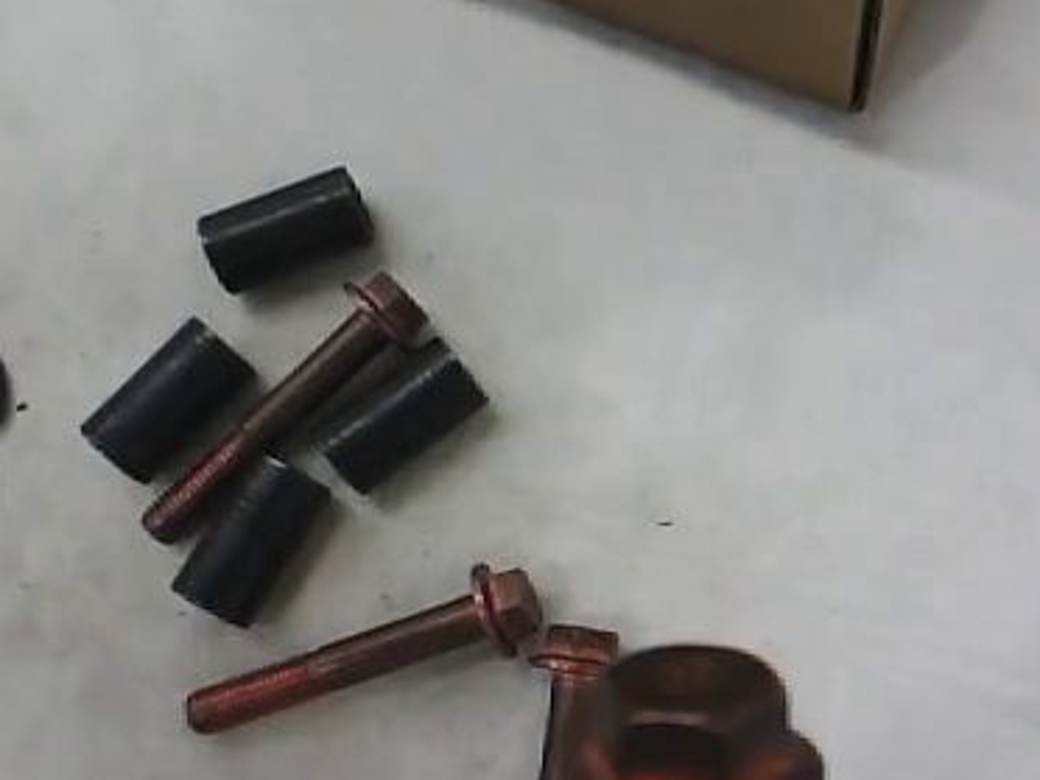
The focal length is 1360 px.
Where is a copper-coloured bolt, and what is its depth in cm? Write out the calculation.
Location: (381, 322)
Opposite edges: (142, 516), (403, 292)
Size in pixels = sqrt((403 - 142)^2 + (516 - 292)^2) = 344 px
Physical size: about 7.1 cm
Distance from the camera = focal length * physical size / size in pixels = 1360 * 7.1 / 344 = 28.1 cm
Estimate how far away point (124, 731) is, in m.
0.280
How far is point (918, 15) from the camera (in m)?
0.307
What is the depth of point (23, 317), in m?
0.299
